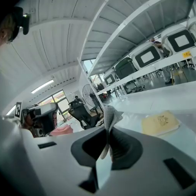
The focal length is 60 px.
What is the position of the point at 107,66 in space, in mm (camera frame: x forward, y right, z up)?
(1172, 192, 695)

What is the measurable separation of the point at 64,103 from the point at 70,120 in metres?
1.254

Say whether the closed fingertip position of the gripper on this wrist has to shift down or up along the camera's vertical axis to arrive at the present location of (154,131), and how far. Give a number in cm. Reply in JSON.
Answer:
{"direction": "down", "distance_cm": 13.9}

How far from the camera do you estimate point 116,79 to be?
0.841 metres

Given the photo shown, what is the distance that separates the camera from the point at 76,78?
4255 mm

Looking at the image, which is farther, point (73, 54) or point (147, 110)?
point (73, 54)

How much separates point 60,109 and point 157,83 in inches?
232.85

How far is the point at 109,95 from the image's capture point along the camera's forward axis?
16.139 ft

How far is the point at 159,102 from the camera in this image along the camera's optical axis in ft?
1.332

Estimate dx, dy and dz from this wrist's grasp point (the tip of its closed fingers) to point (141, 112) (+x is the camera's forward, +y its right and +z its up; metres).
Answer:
(0.386, 0.447, -0.104)

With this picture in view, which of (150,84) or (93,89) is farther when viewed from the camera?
(150,84)

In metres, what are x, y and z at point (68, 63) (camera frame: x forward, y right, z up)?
(2.395, -1.428, 1.624)

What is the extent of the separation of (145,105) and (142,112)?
0.110 metres

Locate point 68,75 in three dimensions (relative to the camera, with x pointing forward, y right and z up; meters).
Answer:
(3.492, -1.930, 1.452)

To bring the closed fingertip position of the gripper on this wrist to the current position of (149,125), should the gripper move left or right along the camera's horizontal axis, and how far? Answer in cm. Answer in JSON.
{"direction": "right", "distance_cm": 30.4}

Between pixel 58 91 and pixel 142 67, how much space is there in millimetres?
4810

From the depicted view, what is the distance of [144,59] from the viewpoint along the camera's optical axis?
1.296 feet

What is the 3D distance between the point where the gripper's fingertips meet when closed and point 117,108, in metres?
0.845

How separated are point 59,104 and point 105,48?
455.9 centimetres

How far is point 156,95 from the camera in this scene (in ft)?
1.765

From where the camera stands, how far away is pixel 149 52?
0.318m

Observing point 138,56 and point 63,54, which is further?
point 63,54

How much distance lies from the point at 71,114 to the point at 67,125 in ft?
2.614

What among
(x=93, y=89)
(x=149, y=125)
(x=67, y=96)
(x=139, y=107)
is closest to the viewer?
(x=149, y=125)

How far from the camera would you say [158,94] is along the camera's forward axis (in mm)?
508

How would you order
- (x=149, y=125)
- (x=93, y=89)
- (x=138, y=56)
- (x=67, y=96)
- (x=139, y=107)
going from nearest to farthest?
1. (x=149, y=125)
2. (x=138, y=56)
3. (x=139, y=107)
4. (x=93, y=89)
5. (x=67, y=96)

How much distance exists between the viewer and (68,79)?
13.359ft
